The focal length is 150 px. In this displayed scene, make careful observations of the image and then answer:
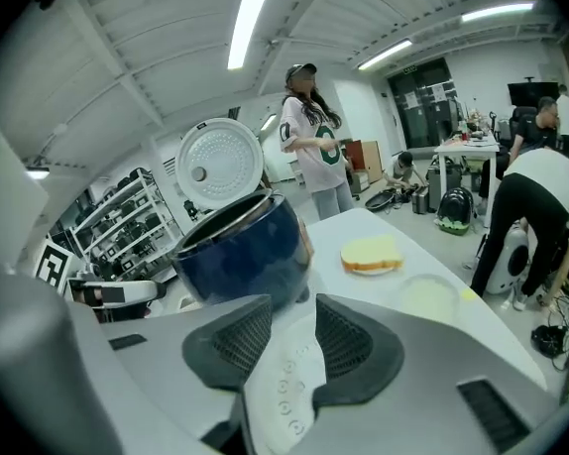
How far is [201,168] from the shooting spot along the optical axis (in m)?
0.398

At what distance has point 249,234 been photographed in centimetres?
20.8

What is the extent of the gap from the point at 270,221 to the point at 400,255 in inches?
10.70

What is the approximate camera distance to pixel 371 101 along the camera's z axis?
2.540 meters

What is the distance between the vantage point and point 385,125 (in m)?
2.854

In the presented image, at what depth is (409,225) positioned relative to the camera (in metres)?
1.326

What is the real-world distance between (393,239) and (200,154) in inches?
22.54

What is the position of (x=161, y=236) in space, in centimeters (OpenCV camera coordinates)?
(-212.6, 17.3, 220.5)

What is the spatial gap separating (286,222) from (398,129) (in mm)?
5032

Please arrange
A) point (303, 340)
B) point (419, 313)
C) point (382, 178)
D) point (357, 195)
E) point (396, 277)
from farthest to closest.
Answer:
point (382, 178) > point (357, 195) > point (396, 277) > point (303, 340) > point (419, 313)

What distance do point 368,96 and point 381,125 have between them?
76.9 centimetres

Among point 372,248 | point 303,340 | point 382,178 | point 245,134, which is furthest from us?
point 382,178

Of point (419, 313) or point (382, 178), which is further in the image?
point (382, 178)

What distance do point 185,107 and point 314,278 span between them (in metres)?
3.644

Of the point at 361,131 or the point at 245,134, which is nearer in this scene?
the point at 245,134

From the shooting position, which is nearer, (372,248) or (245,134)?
(372,248)

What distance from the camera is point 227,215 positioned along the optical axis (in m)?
0.378

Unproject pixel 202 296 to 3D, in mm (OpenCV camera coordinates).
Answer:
(-137, 116, 224)

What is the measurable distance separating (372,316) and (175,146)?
5.680 meters

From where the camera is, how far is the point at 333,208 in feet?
3.513

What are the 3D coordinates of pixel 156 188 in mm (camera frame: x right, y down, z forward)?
(-2485, -710, 2365)

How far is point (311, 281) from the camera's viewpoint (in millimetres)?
354

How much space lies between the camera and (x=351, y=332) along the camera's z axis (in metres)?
0.066
